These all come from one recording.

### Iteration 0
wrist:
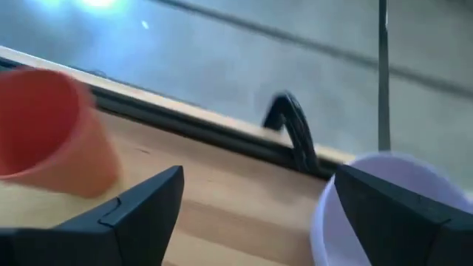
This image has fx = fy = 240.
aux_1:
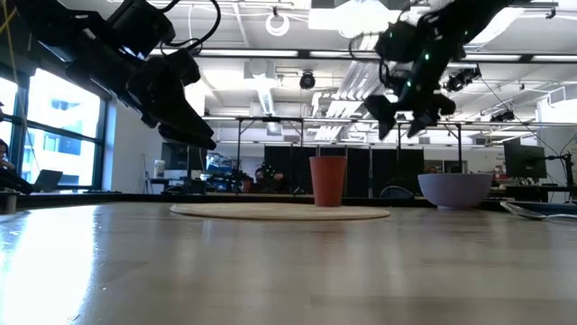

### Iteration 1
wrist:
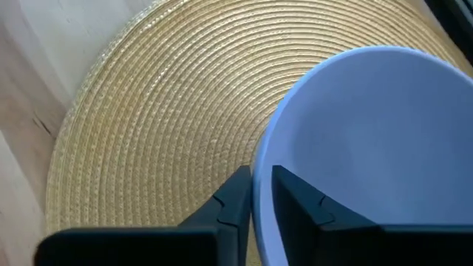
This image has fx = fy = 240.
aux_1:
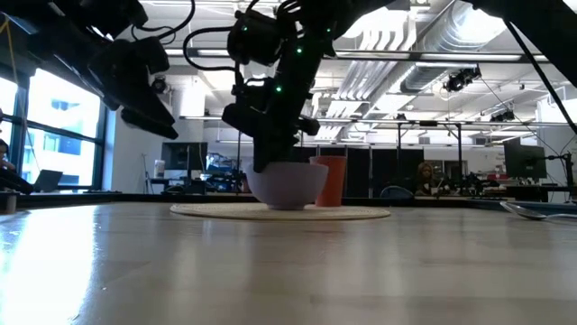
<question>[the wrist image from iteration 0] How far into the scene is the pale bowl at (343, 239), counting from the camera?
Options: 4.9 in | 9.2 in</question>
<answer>9.2 in</answer>
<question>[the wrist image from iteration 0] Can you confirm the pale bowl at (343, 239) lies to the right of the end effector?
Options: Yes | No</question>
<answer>Yes</answer>
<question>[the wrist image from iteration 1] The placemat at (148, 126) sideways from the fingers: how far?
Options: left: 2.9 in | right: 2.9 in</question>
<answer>left: 2.9 in</answer>
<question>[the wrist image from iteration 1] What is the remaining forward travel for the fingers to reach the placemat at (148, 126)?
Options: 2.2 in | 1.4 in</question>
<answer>2.2 in</answer>
